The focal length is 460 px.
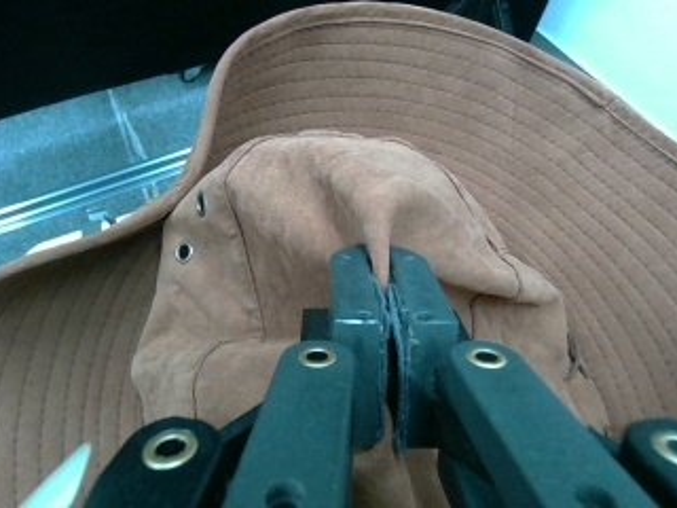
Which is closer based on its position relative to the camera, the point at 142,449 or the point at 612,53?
the point at 142,449

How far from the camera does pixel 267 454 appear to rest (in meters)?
0.05

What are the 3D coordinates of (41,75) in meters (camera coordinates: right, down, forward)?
(-0.718, -0.432, 1.094)

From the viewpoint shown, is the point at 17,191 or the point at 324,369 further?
the point at 17,191

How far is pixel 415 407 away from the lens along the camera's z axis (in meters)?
0.08

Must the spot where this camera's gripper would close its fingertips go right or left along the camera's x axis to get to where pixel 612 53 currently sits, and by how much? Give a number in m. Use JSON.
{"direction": "right", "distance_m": 0.822}

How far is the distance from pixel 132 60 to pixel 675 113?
4.977 ft

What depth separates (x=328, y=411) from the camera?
0.06 meters

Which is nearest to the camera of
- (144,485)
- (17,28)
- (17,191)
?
(144,485)

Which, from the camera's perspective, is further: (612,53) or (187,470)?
(612,53)

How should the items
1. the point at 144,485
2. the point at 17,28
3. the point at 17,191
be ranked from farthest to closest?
the point at 17,191 → the point at 17,28 → the point at 144,485

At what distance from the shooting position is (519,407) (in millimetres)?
61

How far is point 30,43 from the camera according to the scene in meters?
1.02

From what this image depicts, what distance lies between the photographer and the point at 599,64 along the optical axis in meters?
1.44

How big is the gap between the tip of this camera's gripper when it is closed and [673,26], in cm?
152.8

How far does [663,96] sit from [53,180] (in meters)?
1.74

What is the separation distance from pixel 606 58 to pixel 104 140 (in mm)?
1524

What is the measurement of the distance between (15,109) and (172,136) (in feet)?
1.25

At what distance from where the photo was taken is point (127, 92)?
1.42 meters

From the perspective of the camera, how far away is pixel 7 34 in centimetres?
98.3

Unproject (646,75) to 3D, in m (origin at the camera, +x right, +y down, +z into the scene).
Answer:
(0.901, -0.524, 1.345)

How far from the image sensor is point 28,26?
98.6cm

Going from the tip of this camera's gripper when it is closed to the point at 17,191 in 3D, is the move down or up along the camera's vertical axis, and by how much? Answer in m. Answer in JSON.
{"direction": "up", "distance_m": 0.173}

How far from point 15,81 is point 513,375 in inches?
53.41

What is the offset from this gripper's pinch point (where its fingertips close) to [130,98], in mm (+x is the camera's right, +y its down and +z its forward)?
(-649, -485, 1290)

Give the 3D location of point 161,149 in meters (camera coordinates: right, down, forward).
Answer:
(-0.501, -0.297, 1.296)

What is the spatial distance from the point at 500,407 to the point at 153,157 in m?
1.36
